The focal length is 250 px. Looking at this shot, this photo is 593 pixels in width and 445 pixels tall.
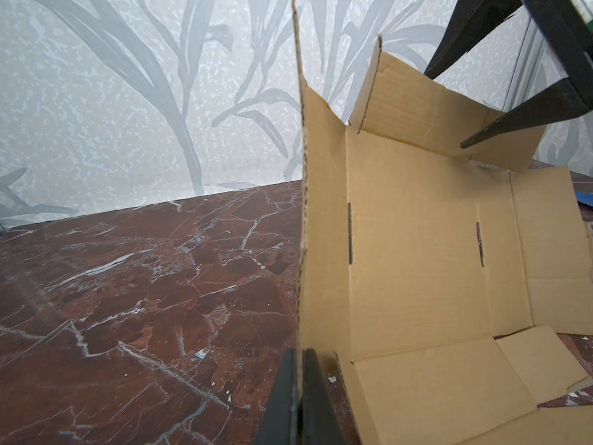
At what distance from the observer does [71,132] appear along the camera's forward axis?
47.3 cm

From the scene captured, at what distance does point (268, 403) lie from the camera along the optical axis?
69mm

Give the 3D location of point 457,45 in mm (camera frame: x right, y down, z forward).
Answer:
(120, -123, 182)

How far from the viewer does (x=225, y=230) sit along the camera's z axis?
1.379ft

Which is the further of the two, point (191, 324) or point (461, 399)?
point (191, 324)

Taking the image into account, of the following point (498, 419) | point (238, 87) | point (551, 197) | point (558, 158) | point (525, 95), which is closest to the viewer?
point (498, 419)

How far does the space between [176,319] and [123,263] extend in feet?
0.513

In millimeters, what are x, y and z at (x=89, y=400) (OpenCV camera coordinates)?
(-174, 140, 215)

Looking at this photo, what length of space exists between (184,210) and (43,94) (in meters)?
0.290

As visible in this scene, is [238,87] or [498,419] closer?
[498,419]

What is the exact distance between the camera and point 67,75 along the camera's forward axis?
0.435 metres

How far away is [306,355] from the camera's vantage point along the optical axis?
0.088m

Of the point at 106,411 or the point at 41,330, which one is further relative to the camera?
the point at 41,330

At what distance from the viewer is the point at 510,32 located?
57.2 cm

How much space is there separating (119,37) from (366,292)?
547mm

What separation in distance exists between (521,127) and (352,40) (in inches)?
18.03

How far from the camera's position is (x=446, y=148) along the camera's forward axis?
22.3 centimetres

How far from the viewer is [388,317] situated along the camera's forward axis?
17.7 cm

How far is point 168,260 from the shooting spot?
36.4 centimetres

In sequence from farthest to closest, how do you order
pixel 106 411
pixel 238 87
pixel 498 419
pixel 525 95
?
1. pixel 525 95
2. pixel 238 87
3. pixel 106 411
4. pixel 498 419

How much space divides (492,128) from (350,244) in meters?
0.130

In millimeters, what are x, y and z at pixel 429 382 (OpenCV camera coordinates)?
(90, 101, 168)

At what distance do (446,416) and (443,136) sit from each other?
0.195 m
